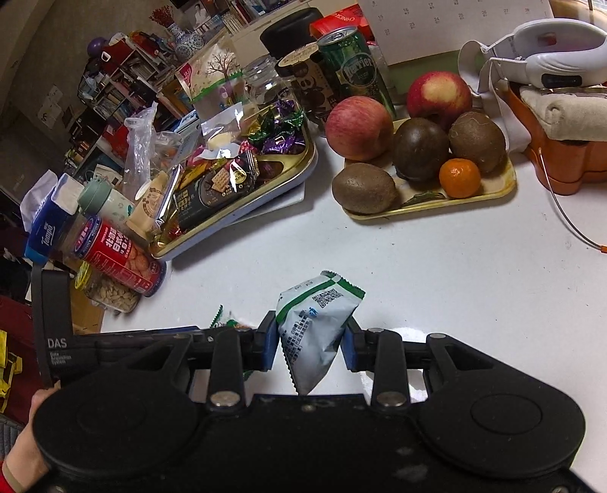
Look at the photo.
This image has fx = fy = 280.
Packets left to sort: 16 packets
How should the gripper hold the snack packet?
Grip it gently so the contents aren't crushed and the wrapper doesn't burst.

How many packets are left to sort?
There are 16 packets left to sort.

What's the spatial distance between the fruit tray at 508,186 and the point at 353,72 in cm? Number only.
21.2

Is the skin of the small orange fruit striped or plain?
Plain

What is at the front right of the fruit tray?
It is a small orange citrus fruit, like a mandarin.

